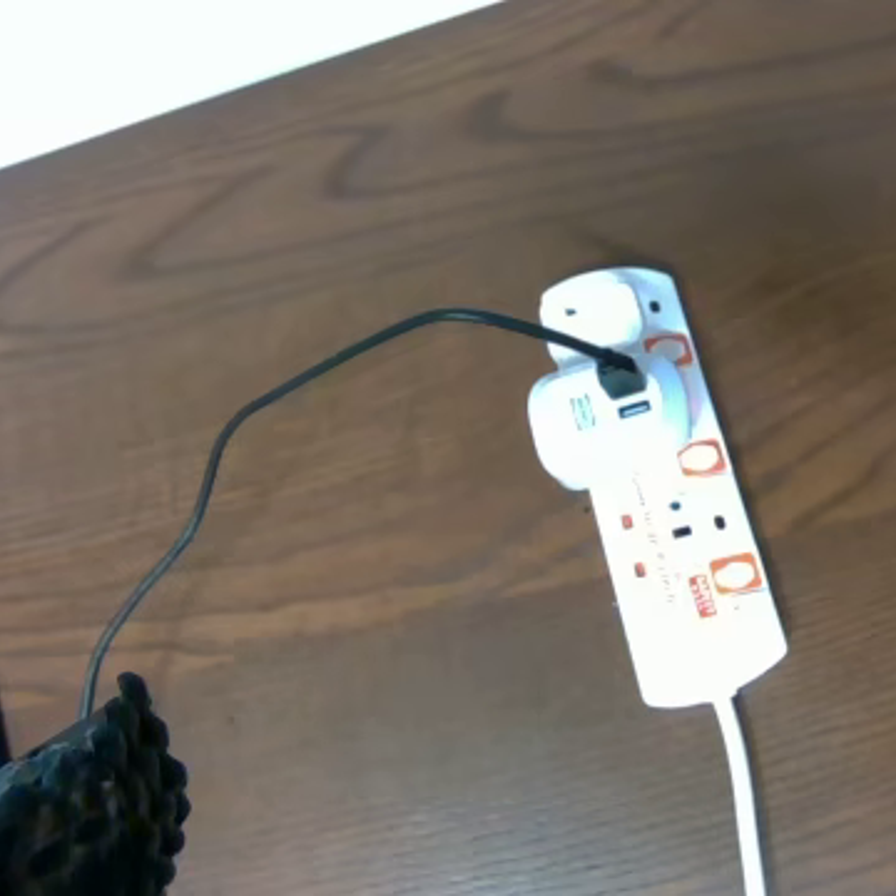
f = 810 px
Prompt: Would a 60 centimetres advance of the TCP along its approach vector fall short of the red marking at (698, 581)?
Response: No.

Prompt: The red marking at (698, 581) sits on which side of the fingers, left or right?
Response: Right.

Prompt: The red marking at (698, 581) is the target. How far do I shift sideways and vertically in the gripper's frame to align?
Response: Right: 6.4 centimetres, down: 12.7 centimetres.

